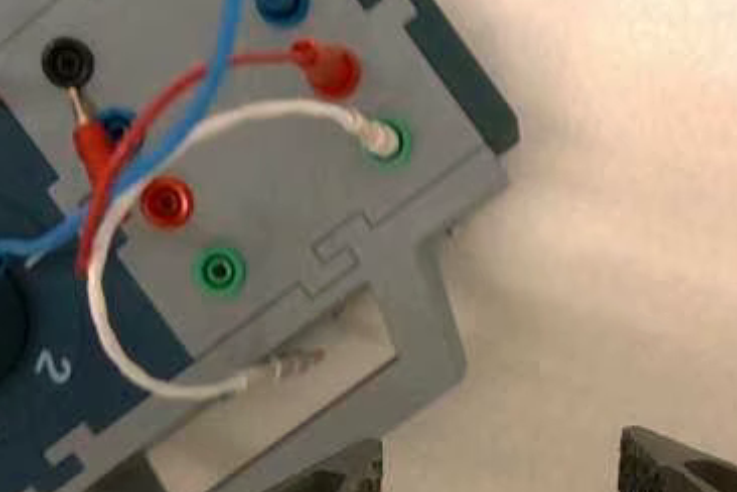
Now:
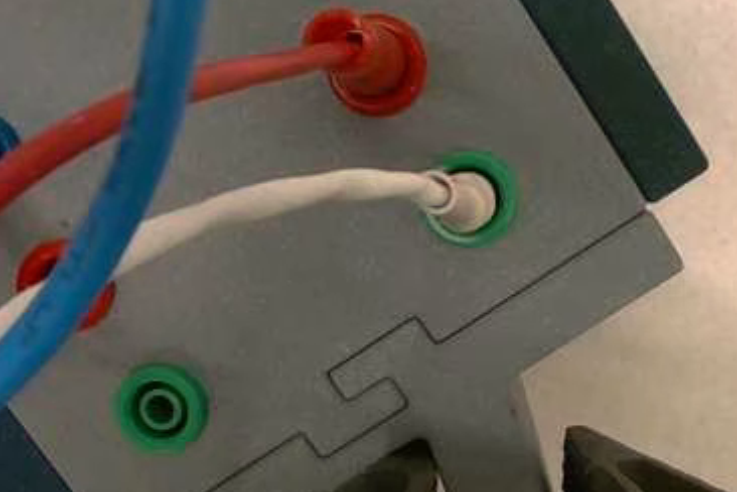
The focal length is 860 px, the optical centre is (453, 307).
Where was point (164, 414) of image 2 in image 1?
[221, 273]
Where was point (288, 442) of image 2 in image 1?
[292, 288]
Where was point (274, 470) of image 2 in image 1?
[284, 305]
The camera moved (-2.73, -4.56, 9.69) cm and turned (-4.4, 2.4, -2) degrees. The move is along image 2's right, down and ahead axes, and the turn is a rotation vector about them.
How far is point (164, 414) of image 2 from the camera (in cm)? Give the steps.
Match in image 1: (221, 273)
Lens distortion: small
Without the rotation = (221, 273) rotated by (4.4, -2.4, 2) degrees = (183, 197)
Parallax in y = 197 − 414 = -217 px
Pixels from centre = 197 − 307 = -110 px
Depth = (focal length × move down − pixels from centre × move ahead) ÷ parallax = (860 × (-4.56) − (-110) × 9.69) ÷ (-217) = (-3921.6 − (-1065.9)) ÷ (-217) = -2855.7 ÷ (-217) = 13.2 cm
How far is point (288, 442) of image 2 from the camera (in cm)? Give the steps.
Match in image 1: (292, 288)
Lens distortion: small
Without the rotation = (292, 288) rotated by (4.4, -2.4, 2) degrees = (255, 215)
Parallax in y = 215 − 442 = -227 px
Pixels from centre = 215 − 307 = -92 px
Depth = (focal length × move down − pixels from centre × move ahead) ÷ parallax = (860 × (-4.56) − (-92) × 9.69) ÷ (-227) = (-3921.6 − (-891.48)) ÷ (-227) = -3030.12 ÷ (-227) = 13.3 cm
